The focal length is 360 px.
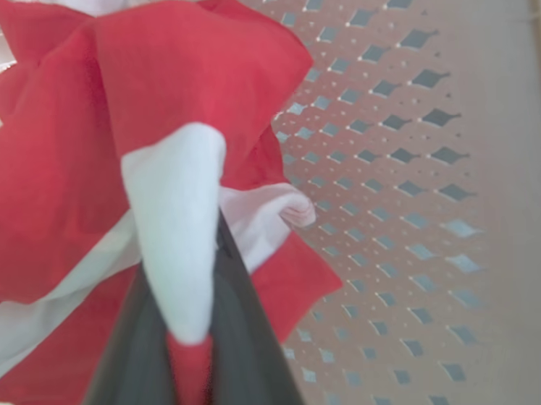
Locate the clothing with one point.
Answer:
[64, 183]

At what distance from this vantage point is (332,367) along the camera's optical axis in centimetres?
16.1

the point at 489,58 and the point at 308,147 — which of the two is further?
the point at 308,147

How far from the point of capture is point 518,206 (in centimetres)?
10.5

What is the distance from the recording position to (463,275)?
126 mm

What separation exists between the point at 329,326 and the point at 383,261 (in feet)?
0.14

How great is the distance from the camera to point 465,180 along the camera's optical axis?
0.11 m

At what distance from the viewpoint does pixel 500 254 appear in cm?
11.4

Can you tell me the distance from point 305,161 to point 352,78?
0.05 metres

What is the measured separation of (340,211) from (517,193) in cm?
6.8

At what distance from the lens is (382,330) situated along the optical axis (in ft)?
0.50

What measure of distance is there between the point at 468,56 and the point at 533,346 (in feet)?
0.27

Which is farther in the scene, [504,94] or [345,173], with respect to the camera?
[345,173]

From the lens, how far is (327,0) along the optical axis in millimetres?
112

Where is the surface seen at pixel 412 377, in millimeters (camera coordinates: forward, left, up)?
(140, -50, -62)

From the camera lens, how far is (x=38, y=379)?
4.61 inches

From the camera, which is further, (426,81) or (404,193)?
(404,193)

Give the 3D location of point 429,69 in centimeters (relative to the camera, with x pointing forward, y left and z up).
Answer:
(10.5, -4.4, 3.8)
